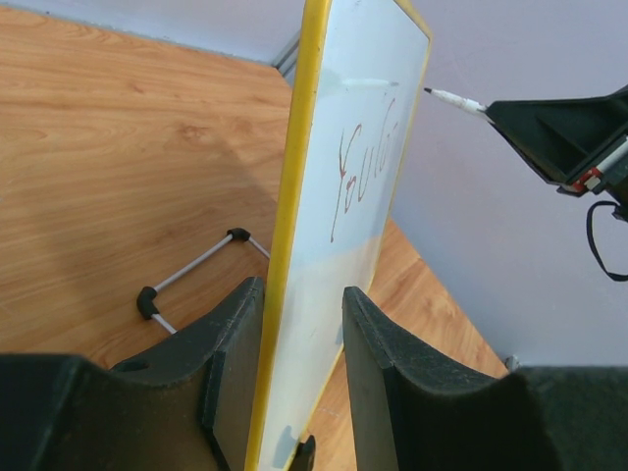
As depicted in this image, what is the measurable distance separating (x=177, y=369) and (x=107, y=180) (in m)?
0.312

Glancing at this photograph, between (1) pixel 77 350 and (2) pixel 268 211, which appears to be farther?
(2) pixel 268 211

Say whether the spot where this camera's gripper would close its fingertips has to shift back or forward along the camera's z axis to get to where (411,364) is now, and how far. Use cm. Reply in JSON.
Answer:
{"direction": "back", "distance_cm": 7.0}

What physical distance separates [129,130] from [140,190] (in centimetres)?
7.5

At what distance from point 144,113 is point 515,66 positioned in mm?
583

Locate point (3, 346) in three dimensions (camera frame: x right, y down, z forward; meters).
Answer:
(-0.167, 0.060, 0.219)

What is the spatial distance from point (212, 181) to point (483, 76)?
20.40 inches

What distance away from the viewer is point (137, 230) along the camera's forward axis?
33.3 cm

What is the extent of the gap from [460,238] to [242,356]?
749mm

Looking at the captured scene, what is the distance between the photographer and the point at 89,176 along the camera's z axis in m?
0.328

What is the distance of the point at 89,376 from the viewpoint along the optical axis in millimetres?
36

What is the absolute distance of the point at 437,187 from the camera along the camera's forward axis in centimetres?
78.8

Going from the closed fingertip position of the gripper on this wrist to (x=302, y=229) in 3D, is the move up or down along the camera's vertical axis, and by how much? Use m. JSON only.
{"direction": "up", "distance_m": 0.022}

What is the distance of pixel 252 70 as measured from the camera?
0.703 metres

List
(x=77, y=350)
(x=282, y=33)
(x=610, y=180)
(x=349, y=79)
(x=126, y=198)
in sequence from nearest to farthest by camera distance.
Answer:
(x=349, y=79)
(x=77, y=350)
(x=610, y=180)
(x=126, y=198)
(x=282, y=33)

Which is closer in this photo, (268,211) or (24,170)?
(24,170)

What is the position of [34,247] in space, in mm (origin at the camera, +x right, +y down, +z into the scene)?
(-178, 8, 263)

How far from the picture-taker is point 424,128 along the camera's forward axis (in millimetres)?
773

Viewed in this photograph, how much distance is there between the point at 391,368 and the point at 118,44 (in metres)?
0.509

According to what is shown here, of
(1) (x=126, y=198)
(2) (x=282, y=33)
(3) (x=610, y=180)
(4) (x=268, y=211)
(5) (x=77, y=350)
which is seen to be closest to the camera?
(5) (x=77, y=350)

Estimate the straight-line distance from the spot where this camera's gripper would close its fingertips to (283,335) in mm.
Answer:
21

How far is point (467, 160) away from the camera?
0.756 meters

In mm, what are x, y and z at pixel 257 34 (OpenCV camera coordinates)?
(-97, -344, 724)

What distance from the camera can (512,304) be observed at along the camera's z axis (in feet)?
2.564

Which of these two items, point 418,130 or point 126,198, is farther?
point 418,130

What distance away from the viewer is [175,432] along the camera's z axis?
5.6 cm

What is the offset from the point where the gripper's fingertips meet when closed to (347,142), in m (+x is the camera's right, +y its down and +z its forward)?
(0.019, -0.059, 0.029)
